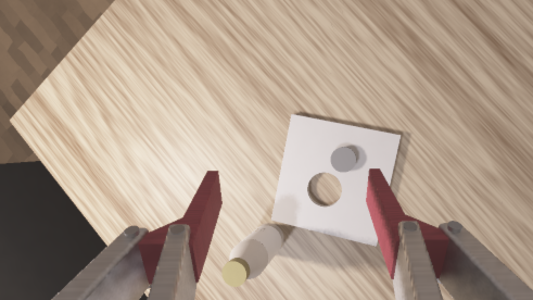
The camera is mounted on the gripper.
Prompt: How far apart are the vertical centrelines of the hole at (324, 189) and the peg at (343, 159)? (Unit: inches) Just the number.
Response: 2.1

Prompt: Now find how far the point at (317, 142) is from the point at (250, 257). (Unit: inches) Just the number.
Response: 7.4

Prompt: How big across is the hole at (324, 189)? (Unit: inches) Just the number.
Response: 2.0

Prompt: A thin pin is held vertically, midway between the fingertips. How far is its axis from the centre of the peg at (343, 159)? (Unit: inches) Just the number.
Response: 0.4

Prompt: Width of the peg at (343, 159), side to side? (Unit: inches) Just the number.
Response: 1.4

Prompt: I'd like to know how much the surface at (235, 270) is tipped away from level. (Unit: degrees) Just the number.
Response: 0

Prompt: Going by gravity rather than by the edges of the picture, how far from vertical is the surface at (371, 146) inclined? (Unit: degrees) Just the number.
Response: 90

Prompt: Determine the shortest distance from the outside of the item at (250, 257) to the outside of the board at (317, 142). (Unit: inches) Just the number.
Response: 0.3

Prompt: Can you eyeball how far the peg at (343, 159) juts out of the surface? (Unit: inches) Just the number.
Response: 0.5

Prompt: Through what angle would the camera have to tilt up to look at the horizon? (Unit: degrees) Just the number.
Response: 74

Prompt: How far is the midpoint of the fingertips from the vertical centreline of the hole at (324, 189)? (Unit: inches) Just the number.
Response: 2.5

